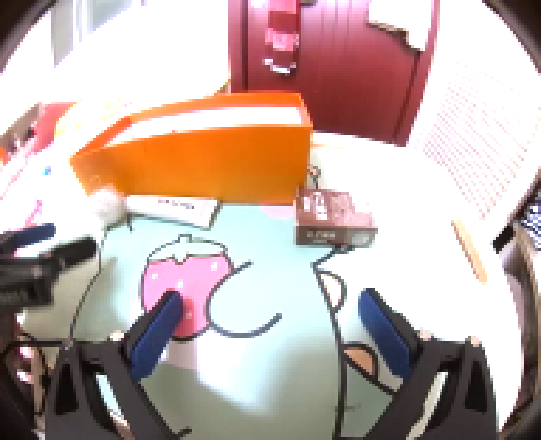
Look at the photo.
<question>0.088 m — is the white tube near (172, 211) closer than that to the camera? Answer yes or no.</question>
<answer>No</answer>
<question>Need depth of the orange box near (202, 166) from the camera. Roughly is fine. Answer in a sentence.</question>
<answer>Along the camera's viewing axis, the orange box near (202, 166) is 0.14 m out.</answer>
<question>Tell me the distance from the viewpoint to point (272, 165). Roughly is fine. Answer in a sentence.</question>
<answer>The camera sees point (272, 165) at a depth of 0.14 m.</answer>
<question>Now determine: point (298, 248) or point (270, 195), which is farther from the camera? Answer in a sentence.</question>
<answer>Comparing point (270, 195) and point (298, 248), the more distant object is point (270, 195).</answer>
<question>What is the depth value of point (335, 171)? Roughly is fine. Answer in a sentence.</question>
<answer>The distance from the camera to point (335, 171) is 0.21 m.</answer>
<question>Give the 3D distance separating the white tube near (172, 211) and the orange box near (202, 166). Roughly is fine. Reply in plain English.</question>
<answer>Straight-line distance, the white tube near (172, 211) to the orange box near (202, 166): 0.04 m.</answer>
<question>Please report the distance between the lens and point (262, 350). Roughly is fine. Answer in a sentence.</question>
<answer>Looking through the camera, point (262, 350) is about 0.10 m away.</answer>
